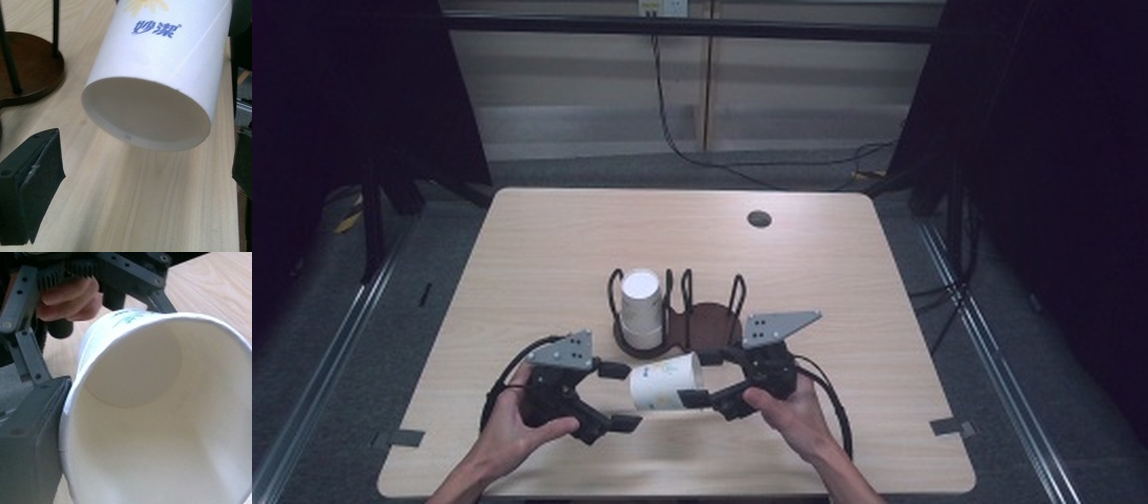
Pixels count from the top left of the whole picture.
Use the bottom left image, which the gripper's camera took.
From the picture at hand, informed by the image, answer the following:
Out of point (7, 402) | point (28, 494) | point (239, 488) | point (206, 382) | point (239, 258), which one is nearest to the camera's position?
point (28, 494)

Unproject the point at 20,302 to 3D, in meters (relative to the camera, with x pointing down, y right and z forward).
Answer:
(-0.041, -0.058, 0.175)

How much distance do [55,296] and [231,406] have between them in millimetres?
163

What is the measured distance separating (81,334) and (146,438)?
0.29m

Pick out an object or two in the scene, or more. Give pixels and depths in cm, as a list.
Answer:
- cup (167,428): 13.9 cm

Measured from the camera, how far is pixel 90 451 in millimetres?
109

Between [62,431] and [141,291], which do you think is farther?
[141,291]

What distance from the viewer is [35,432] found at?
0.07m

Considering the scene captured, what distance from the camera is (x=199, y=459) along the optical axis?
4.42 inches

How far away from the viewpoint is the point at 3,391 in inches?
66.91

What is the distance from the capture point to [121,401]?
6.40 inches

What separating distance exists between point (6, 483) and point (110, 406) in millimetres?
95

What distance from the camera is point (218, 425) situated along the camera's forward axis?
0.11 metres

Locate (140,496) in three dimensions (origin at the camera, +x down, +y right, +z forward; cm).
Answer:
(3.8, 0.5, 10.0)

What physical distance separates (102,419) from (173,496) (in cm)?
5.6

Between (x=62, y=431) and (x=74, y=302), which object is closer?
(x=62, y=431)

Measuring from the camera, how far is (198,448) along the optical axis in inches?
4.62

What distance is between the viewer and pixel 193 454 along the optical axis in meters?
0.12
